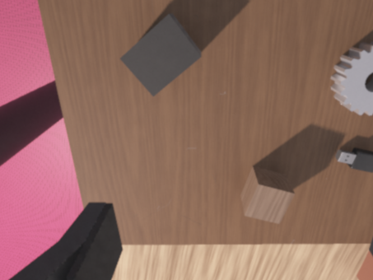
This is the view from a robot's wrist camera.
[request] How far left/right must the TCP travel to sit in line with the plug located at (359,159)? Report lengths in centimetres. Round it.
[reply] Close to 10 centimetres to the right.
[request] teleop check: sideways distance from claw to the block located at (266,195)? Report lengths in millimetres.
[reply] Close to 25 millimetres to the right.
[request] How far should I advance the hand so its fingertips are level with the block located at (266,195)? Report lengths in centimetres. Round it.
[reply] That'd be 9 centimetres.
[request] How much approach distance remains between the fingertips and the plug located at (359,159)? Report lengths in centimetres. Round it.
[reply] 12 centimetres in the pointing direction.
